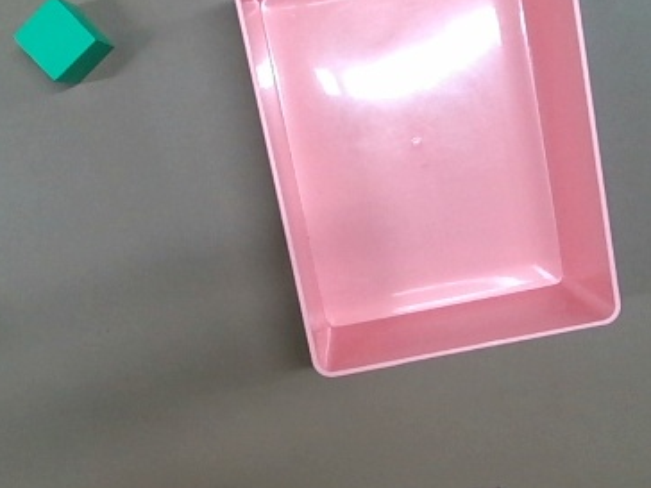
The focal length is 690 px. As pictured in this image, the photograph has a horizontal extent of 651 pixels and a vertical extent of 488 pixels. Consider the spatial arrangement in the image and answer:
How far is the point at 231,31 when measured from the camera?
60.1cm

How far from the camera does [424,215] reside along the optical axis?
2.047 feet

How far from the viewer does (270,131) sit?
0.547m

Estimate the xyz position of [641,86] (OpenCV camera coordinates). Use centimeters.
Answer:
(27.4, -13.7, 60.4)

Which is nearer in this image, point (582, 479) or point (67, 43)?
point (67, 43)

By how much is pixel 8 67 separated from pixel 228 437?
0.396m

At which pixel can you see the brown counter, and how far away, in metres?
(6, 227), 0.632 metres

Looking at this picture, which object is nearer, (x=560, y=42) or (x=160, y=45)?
(x=560, y=42)

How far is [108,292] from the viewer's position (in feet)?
2.104

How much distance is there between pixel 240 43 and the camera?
1.974ft

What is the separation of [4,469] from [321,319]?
1.162ft

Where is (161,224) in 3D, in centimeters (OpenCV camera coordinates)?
(-15.0, -1.8, 63.0)

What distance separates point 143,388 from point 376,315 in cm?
23.3

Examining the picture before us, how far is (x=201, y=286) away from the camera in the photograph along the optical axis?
639 mm

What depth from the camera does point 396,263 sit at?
632 millimetres

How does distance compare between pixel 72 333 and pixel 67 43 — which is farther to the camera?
pixel 72 333

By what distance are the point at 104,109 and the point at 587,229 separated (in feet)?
1.395

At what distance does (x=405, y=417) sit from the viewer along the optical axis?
2.158ft
